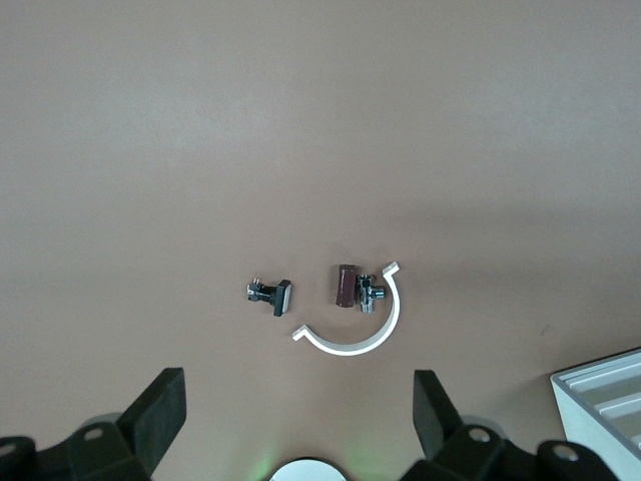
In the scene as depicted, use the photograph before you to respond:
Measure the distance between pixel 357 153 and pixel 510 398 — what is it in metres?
0.48

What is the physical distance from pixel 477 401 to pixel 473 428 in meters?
0.62

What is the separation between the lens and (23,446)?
0.318 ft

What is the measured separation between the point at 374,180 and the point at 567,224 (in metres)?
0.30

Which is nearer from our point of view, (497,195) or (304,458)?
(497,195)

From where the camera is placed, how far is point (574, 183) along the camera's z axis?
0.57 m

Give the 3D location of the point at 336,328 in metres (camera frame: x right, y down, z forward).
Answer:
(0.020, 0.134, 0.625)

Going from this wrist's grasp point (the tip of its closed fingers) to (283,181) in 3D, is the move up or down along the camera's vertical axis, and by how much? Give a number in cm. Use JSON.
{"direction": "up", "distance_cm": 15.5}

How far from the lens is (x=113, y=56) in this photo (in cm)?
54.1

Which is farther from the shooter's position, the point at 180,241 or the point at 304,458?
the point at 304,458

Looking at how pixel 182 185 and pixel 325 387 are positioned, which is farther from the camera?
pixel 325 387

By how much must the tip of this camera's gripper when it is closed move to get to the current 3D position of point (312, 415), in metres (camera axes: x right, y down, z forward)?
(-0.008, 0.229, 0.496)

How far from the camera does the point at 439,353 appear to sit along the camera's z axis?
0.63 metres

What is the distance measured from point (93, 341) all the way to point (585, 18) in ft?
2.88

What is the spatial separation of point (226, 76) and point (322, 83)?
0.442 feet

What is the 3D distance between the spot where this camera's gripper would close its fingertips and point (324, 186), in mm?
439

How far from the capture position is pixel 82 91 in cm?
55.2

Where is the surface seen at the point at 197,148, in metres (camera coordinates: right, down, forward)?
(-0.184, -0.141, 0.568)

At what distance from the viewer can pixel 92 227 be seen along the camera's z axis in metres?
0.60

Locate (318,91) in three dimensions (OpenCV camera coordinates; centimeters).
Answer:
(-0.7, -21.7, 54.8)

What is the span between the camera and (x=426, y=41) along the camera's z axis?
1.746 feet

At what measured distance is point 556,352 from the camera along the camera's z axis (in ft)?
2.07

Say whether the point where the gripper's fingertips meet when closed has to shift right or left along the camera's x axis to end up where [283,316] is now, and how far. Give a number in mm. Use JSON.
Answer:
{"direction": "left", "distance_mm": 53}

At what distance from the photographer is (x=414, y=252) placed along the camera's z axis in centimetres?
59.6

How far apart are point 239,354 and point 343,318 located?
0.18 meters
